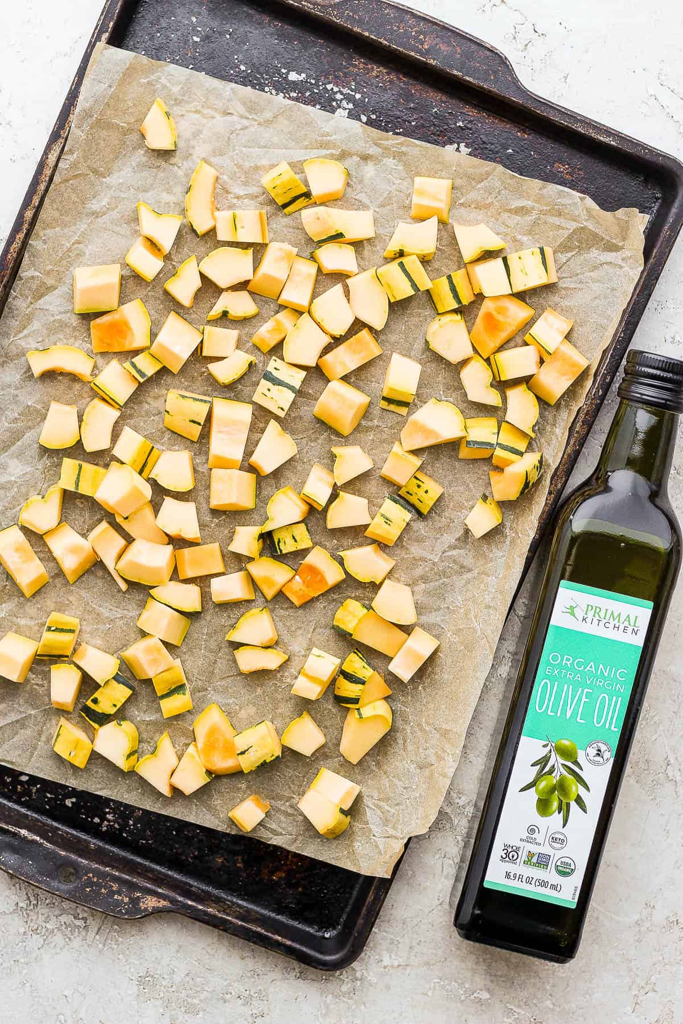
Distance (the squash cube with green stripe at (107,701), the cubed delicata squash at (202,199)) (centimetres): 23.9
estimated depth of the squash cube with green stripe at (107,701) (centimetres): 48.6
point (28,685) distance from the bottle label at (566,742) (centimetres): 25.4
